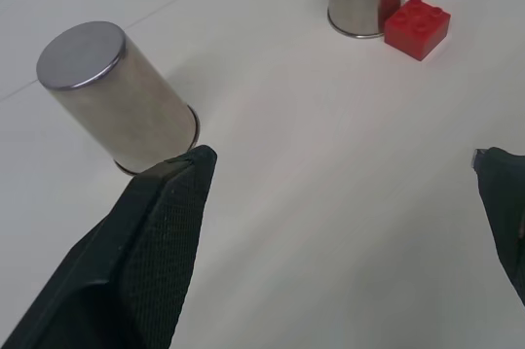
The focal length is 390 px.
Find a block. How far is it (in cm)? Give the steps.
Location: (417, 26)
Edge pixels: (392, 14), (440, 40)
Apparent size = sqrt((440 - 392)^2 + (40 - 14)^2) = 55 px
Physical size ≈ 3.6 cm
Depth = focal length * physical size / apparent size = 390 * 3.6 / 55 = 25.5 cm
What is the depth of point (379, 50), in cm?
26.3
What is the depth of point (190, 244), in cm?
8.4
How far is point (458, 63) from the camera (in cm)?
24.6
